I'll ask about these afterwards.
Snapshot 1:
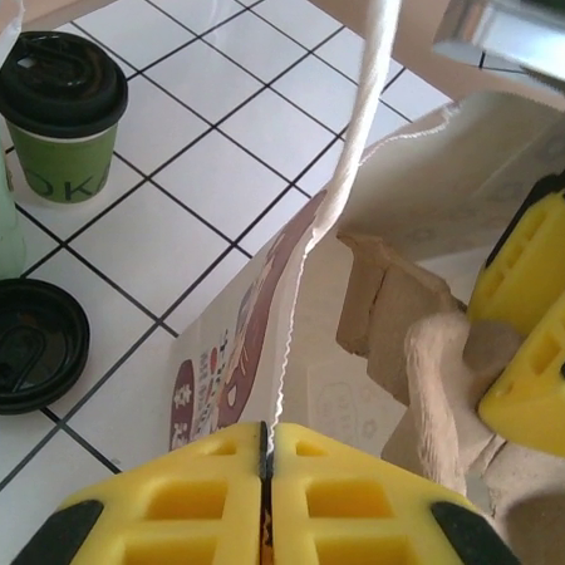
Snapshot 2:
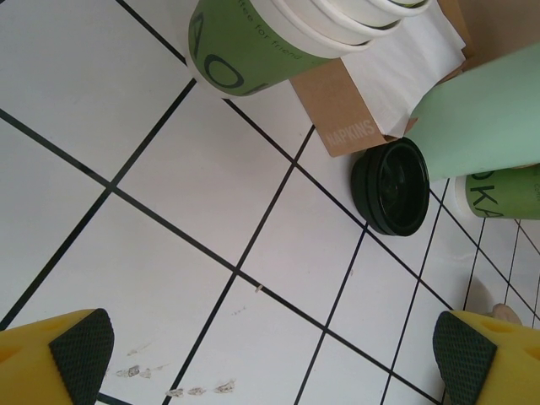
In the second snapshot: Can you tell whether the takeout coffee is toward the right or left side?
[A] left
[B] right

[B] right

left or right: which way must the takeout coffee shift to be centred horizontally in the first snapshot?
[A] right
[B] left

[A] right

